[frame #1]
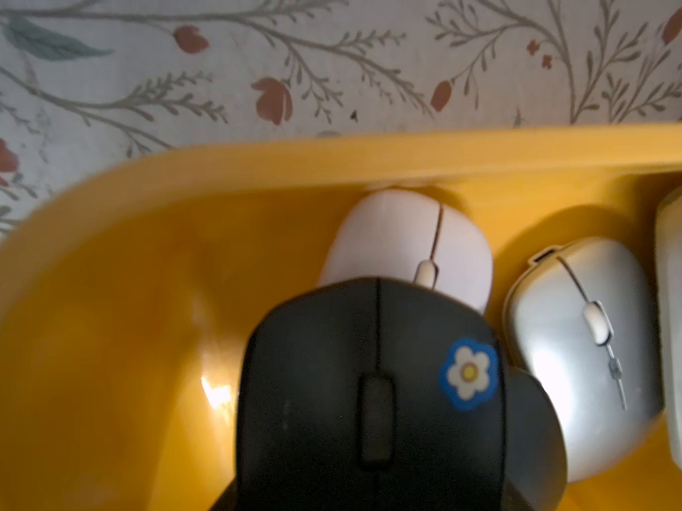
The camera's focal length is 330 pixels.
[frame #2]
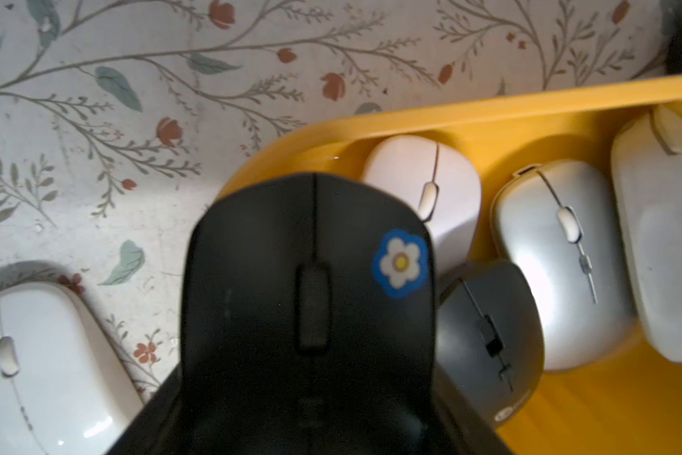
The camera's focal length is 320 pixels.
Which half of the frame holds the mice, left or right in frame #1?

right

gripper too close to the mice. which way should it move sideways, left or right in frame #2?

right

